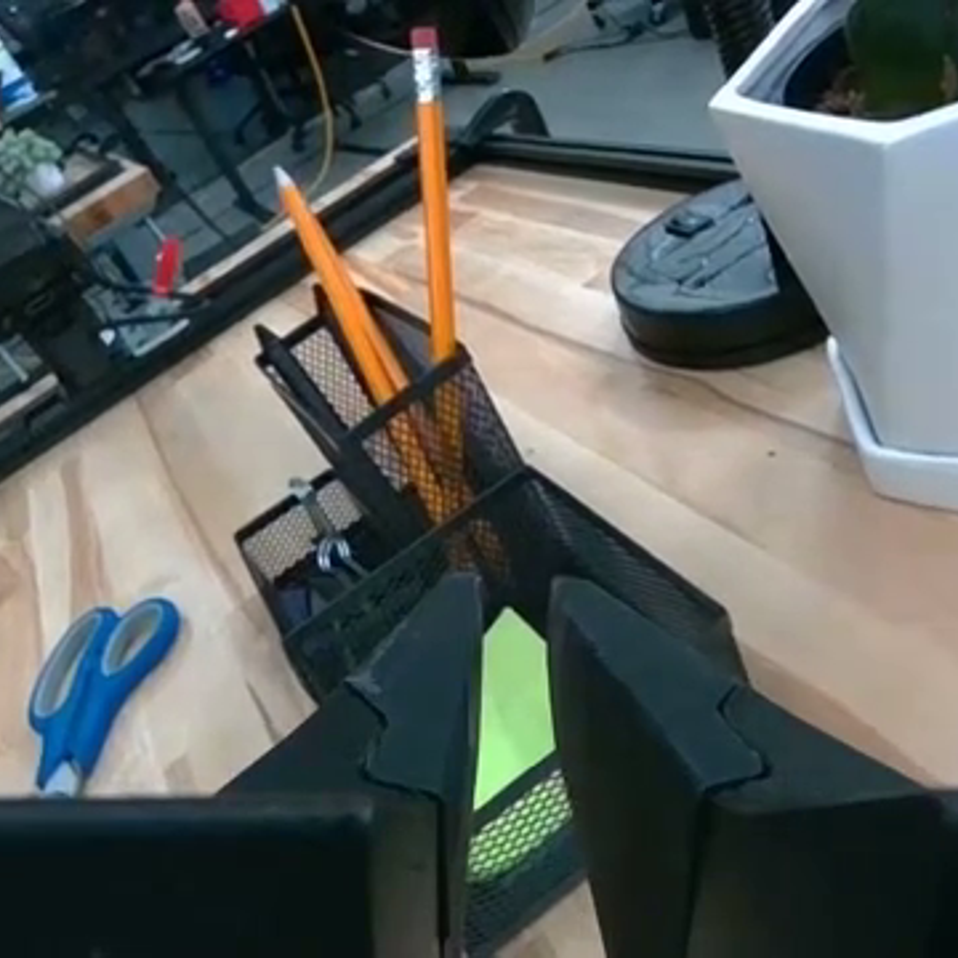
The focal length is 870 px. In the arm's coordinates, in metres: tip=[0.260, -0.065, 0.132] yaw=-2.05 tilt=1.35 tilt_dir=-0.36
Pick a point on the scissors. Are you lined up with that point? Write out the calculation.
Scissors: at (115, 647)
Spot straight below the gripper: below the picture
Error right in the picture ≈ -0.253 m
Error up in the picture ≈ 0.209 m
Picture right, in the arm's axes = (cos(yaw), sin(yaw)) = (cos(-2.05), sin(-2.05)) = (-0.461, -0.887)
Picture up, in the arm's axes = (-sin(yaw), cos(yaw)) = (0.887, -0.461)
Move = error right * picture right + error up * picture up = -0.253 * (-0.461, -0.887) + 0.209 * (0.887, -0.461) = (0.302, 0.128) m
Target = tip + move = (0.260, -0.065) + (0.302, 0.128) = (0.562, 0.063) m
Distance to move = sqrt(0.302^2 + 0.128^2) = 0.328 m
Lined up (within 0.02 m)? 0.328 >= 0.02, so no
